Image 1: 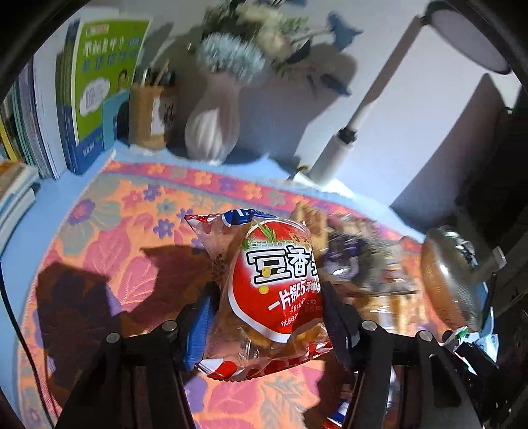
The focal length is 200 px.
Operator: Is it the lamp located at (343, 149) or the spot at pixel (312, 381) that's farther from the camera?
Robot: lamp located at (343, 149)
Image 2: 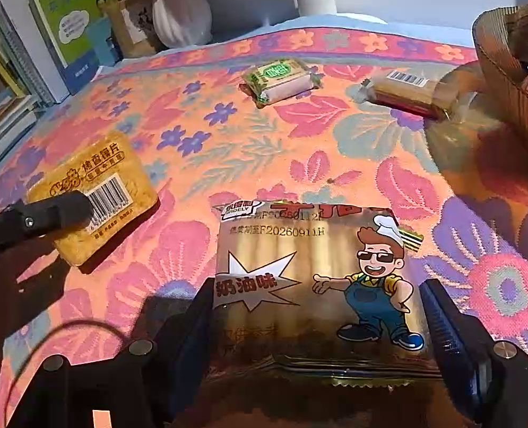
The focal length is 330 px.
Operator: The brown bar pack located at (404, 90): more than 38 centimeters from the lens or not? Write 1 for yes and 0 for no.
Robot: 0
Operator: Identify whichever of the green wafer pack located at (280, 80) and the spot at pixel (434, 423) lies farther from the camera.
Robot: green wafer pack located at (280, 80)
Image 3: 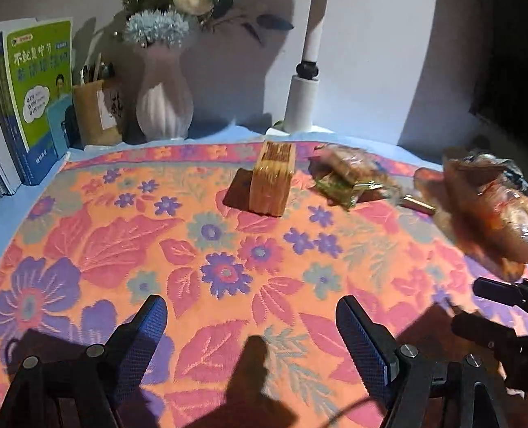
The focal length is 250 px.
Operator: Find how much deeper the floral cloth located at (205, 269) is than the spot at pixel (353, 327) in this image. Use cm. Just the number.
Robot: 10.5
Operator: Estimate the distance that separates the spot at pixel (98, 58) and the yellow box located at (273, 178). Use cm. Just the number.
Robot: 34.1
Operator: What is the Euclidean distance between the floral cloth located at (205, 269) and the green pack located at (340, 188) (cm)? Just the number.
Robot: 17.5
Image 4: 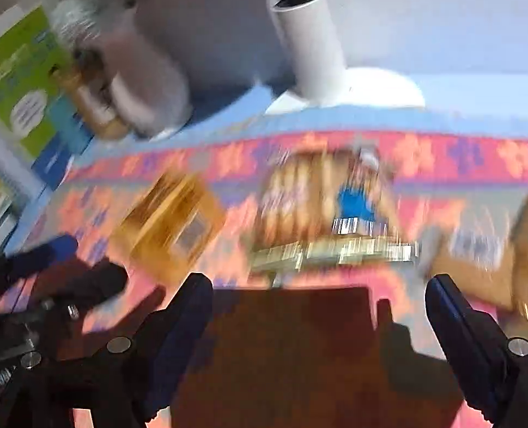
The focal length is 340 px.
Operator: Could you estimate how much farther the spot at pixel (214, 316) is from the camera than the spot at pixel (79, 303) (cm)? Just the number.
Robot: 7.4
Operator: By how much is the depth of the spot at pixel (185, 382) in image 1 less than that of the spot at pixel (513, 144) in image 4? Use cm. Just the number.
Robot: 4.3
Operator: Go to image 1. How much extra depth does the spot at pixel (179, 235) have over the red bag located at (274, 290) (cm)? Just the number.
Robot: 14.7
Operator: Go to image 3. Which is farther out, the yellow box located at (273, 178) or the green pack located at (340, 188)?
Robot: green pack
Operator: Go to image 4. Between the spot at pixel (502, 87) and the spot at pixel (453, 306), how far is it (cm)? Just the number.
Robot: 28.3
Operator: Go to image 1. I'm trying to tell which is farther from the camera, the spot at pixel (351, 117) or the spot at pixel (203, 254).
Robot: spot at pixel (351, 117)
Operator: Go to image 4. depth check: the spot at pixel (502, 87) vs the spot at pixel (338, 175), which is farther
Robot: spot at pixel (502, 87)
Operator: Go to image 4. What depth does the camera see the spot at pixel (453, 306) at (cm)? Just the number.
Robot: 8.6
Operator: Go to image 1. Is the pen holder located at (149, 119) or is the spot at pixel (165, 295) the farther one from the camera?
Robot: pen holder located at (149, 119)
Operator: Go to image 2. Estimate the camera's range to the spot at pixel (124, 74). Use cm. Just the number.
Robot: 43.1
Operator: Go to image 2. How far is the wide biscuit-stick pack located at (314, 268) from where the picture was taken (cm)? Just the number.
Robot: 11.3
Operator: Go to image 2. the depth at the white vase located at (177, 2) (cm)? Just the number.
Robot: 39.9
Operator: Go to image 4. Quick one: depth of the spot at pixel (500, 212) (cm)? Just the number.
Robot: 16.8
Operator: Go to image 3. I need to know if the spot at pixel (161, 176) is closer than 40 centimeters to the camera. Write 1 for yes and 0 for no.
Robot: 1
